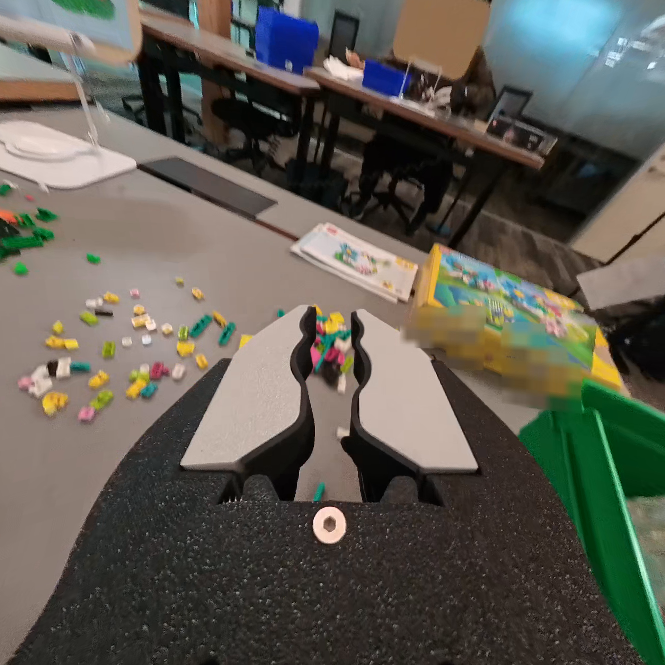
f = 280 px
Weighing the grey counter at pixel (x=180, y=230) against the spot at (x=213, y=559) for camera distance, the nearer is the spot at (x=213, y=559).
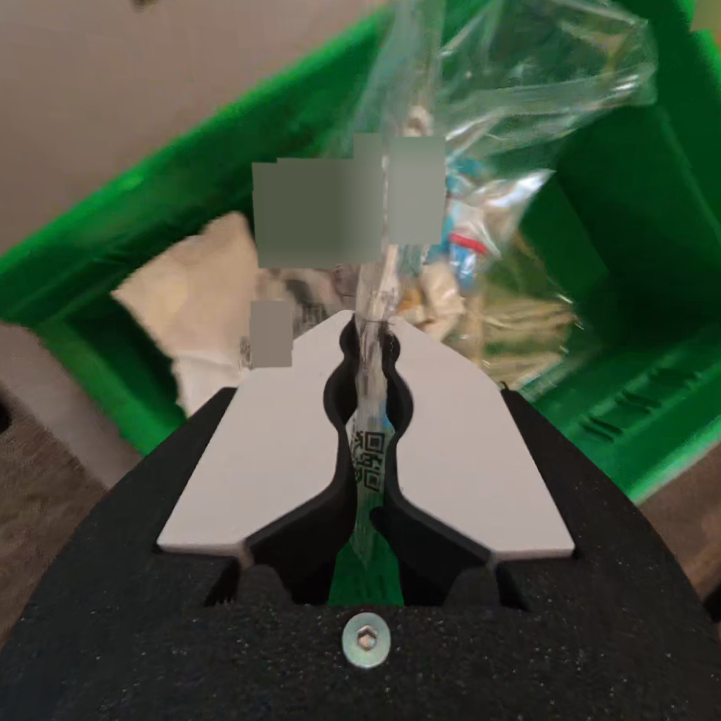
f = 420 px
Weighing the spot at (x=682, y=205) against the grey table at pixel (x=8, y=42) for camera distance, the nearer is the spot at (x=682, y=205).
